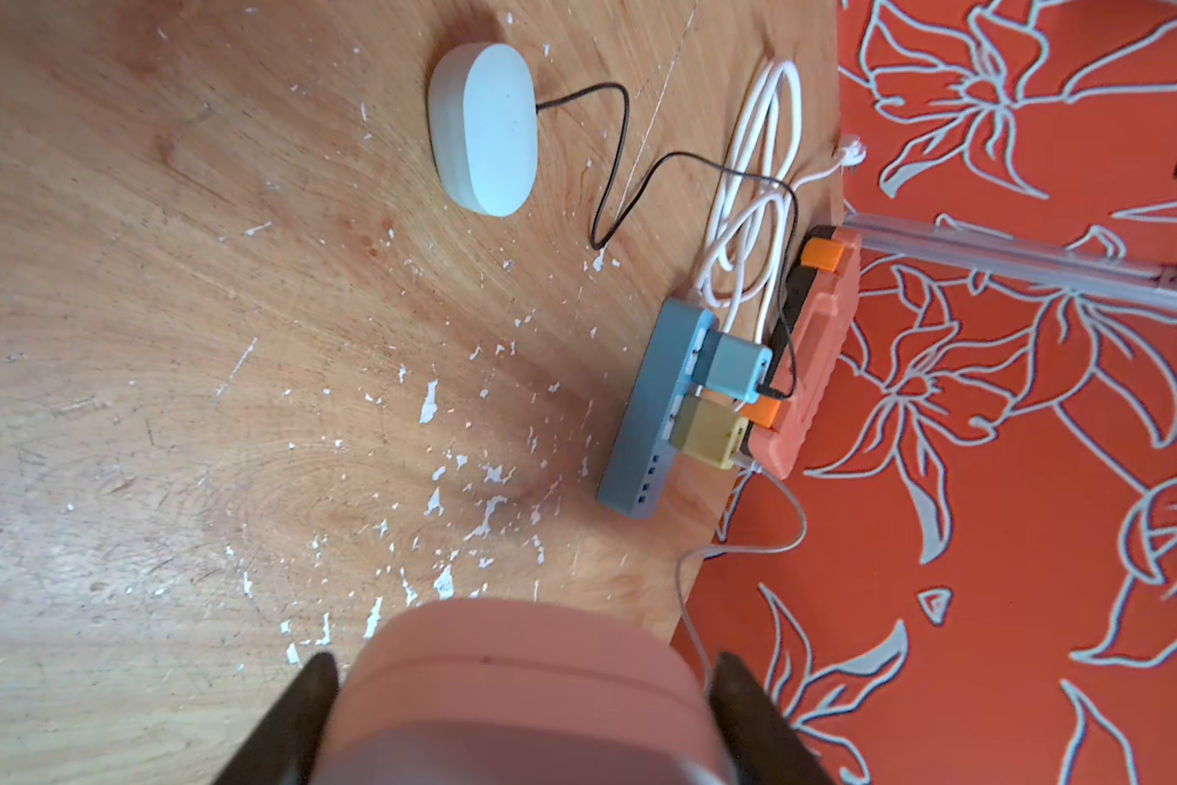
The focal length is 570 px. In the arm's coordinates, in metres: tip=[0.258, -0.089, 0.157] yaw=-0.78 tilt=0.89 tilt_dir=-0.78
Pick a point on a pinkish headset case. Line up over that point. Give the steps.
Pinkish headset case: at (520, 749)
Where the gripper would land: (165, 400)
Gap right in the picture ≈ -0.018 m (as if seen from straight overhead; perspective puts the point's pixel right of the landing spot)
Gap up in the picture ≈ 0.019 m (as if seen from straight overhead; perspective puts the point's pixel below the landing spot)
Picture right, in the arm's axes = (cos(yaw), sin(yaw)) = (cos(-0.78), sin(-0.78)) = (0.711, -0.703)
Picture up, in the arm's axes = (-sin(yaw), cos(yaw)) = (0.703, 0.711)
Move = gap right × picture right + gap up × picture up = -0.018 × (0.711, -0.703) + 0.019 × (0.703, 0.711) = (0.001, 0.026) m
New position = tip + move = (0.258, -0.089) + (0.001, 0.026) = (0.259, -0.063) m
Length of the move = √(0.001² + 0.026²) = 0.026 m
Lined up before moving (within 0.02 m)? 0.026 ≥ 0.02, so no
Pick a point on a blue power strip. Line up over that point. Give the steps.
Blue power strip: at (653, 414)
Where the gripper would land: (165, 400)
Gap right in the picture ≈ 0.293 m
Gap up in the picture ≈ -0.136 m
Picture right, in the arm's axes = (cos(yaw), sin(yaw)) = (cos(-0.78), sin(-0.78)) = (0.711, -0.703)
Picture up, in the arm's axes = (-sin(yaw), cos(yaw)) = (0.703, 0.711)
Move = gap right × picture right + gap up × picture up = 0.293 × (0.711, -0.703) + (-0.136) × (0.703, 0.711) = (0.113, -0.303) m
New position = tip + move = (0.258, -0.089) + (0.113, -0.303) = (0.371, -0.392) m
Length of the move = √(0.113² + (-0.303)²) = 0.323 m
Lined up before moving (within 0.02 m)? 0.323 ≥ 0.02, so no
